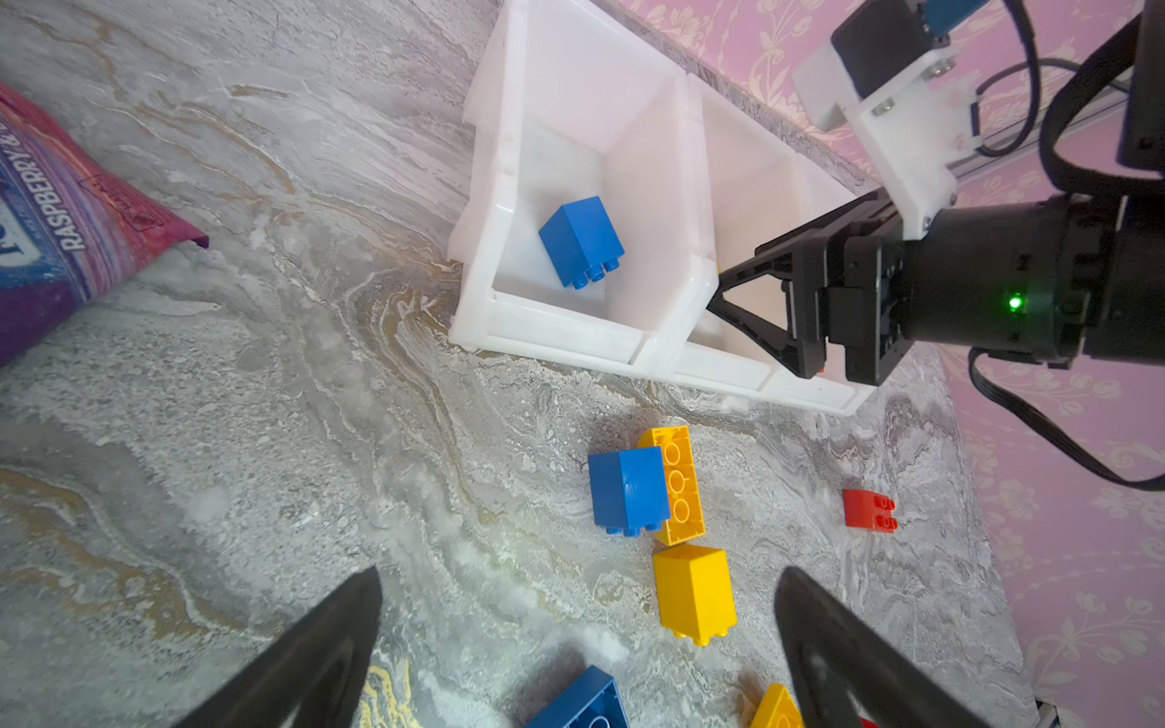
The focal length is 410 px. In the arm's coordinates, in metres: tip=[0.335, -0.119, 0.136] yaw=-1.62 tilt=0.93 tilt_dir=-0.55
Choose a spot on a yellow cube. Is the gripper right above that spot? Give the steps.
Yellow cube: pixel (693, 585)
Spot straight below the gripper: (436, 543)
Gap right in the picture ≈ 0.136 m
Gap up in the picture ≈ -0.024 m
Picture right, in the arm's axes = (cos(yaw), sin(yaw)) = (cos(-1.62), sin(-1.62)) = (-0.049, -0.999)
Picture up, in the arm's axes = (-sin(yaw), cos(yaw)) = (0.999, -0.049)
Move = gap right × picture right + gap up × picture up = 0.136 × (-0.049, -0.999) + (-0.024) × (0.999, -0.049) = (-0.031, -0.135) m
New position = tip + move = (0.335, -0.119) + (-0.031, -0.135) = (0.304, -0.254) m
Length of the move = √((-0.031)² + (-0.135)²) = 0.139 m
Lined up (within 0.02 m)? 0.139 ≥ 0.02, so no
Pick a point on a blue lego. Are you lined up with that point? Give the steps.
Blue lego: pixel (580, 238)
Spot straight below the gripper: (436, 543)
Gap right in the picture ≈ 0.057 m
Gap up in the picture ≈ 0.156 m
Picture right, in the arm's axes = (cos(yaw), sin(yaw)) = (cos(-1.62), sin(-1.62)) = (-0.049, -0.999)
Picture up, in the arm's axes = (-sin(yaw), cos(yaw)) = (0.999, -0.049)
Move = gap right × picture right + gap up × picture up = 0.057 × (-0.049, -0.999) + 0.156 × (0.999, -0.049) = (0.153, -0.065) m
New position = tip + move = (0.335, -0.119) + (0.153, -0.065) = (0.488, -0.184) m
Length of the move = √(0.153² + (-0.065)²) = 0.166 m
Lined up (within 0.02 m)? 0.166 ≥ 0.02, so no
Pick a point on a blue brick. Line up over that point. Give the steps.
Blue brick: pixel (588, 704)
Spot straight below the gripper: (436, 543)
Gap right in the picture ≈ 0.071 m
Gap up in the picture ≈ -0.067 m
Picture right, in the arm's axes = (cos(yaw), sin(yaw)) = (cos(-1.62), sin(-1.62)) = (-0.049, -0.999)
Picture up, in the arm's axes = (-sin(yaw), cos(yaw)) = (0.999, -0.049)
Move = gap right × picture right + gap up × picture up = 0.071 × (-0.049, -0.999) + (-0.067) × (0.999, -0.049) = (-0.070, -0.068) m
New position = tip + move = (0.335, -0.119) + (-0.070, -0.068) = (0.265, -0.187) m
Length of the move = √((-0.070)² + (-0.068)²) = 0.098 m
Lined up before moving (within 0.02 m)? 0.098 ≥ 0.02, so no
